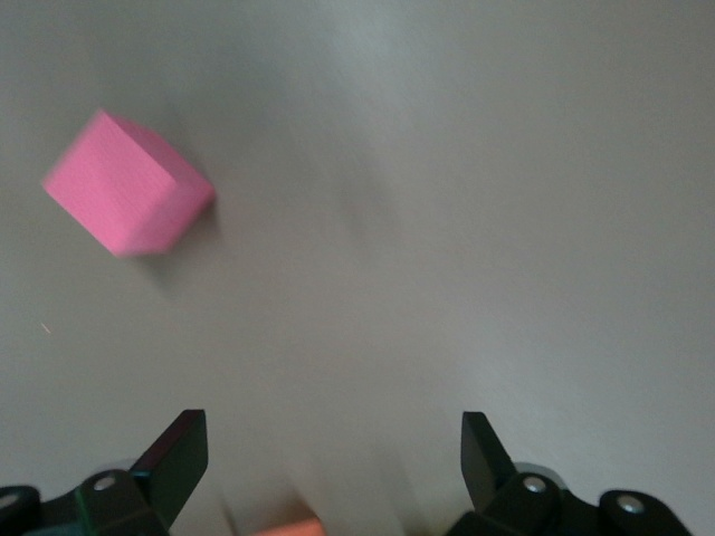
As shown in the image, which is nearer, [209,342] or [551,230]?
[551,230]

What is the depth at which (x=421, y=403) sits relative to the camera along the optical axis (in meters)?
0.315

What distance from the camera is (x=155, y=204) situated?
0.258 m

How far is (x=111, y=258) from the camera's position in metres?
0.319

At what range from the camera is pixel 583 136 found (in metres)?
0.286

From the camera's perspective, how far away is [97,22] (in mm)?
300

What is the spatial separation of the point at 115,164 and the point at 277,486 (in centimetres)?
25.3

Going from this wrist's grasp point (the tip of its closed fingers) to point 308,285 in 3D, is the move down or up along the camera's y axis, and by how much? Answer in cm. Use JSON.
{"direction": "up", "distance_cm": 5.3}

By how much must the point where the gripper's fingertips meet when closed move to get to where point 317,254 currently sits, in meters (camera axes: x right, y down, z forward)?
(-0.020, -0.076, 0.143)

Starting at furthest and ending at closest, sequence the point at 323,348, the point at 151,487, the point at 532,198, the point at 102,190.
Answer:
the point at 323,348 → the point at 532,198 → the point at 102,190 → the point at 151,487

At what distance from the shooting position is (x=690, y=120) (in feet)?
0.919

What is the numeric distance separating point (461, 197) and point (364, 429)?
0.597 ft

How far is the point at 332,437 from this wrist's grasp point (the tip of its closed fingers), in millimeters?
170

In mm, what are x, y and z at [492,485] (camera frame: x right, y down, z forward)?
(35, 57, 115)

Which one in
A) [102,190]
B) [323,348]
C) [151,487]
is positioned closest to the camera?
[151,487]

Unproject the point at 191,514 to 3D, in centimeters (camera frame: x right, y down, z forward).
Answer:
(-13.3, 19.0, 33.8)

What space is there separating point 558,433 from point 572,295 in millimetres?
101

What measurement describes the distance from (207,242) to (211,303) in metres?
0.044

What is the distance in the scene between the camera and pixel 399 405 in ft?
1.036

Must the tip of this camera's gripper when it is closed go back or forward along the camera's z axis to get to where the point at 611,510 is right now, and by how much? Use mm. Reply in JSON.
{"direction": "back", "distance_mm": 71}

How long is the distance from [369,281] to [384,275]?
0.012 m

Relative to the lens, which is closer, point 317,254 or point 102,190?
point 102,190

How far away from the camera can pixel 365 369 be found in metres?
0.315

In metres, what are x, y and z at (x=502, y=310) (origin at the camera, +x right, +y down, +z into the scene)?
(0.099, 0.027, 0.303)

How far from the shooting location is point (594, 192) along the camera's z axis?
0.289 metres

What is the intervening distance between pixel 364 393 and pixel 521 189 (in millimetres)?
181
